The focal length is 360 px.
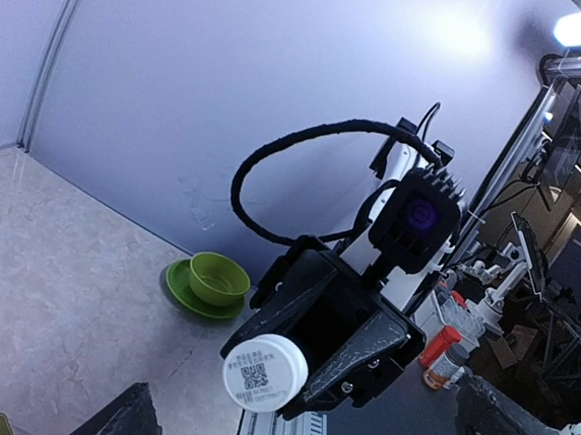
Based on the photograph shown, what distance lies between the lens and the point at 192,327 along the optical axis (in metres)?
0.536

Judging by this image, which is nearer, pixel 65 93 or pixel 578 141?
pixel 578 141

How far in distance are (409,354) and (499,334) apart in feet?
4.119

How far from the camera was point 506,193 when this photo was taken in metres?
0.671

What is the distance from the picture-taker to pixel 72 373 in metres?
0.345

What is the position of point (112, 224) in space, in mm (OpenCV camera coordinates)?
(-352, 12, 651)

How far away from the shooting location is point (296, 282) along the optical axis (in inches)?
6.81

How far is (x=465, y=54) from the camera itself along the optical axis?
617mm

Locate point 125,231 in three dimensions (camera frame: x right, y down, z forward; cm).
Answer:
(-32.5, 2.6, 65.6)

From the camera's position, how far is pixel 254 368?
0.370 feet

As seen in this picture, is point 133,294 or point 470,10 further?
point 470,10

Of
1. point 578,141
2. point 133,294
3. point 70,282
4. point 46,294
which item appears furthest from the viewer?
point 578,141

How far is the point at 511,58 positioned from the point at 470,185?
0.296 m

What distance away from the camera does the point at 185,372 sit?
447mm

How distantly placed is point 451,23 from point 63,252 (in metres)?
0.831

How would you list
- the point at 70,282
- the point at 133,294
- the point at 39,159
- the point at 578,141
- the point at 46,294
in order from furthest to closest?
the point at 39,159 > the point at 578,141 > the point at 133,294 > the point at 70,282 > the point at 46,294

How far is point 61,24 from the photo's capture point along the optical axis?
0.632 m

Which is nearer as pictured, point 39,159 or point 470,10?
point 470,10

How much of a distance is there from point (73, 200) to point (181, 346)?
0.390 metres

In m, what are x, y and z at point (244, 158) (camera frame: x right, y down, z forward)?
(-0.095, -0.121, 0.727)

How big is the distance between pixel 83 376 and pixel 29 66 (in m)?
0.699

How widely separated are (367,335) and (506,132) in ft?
2.281

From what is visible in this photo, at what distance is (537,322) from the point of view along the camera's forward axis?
3.020 m
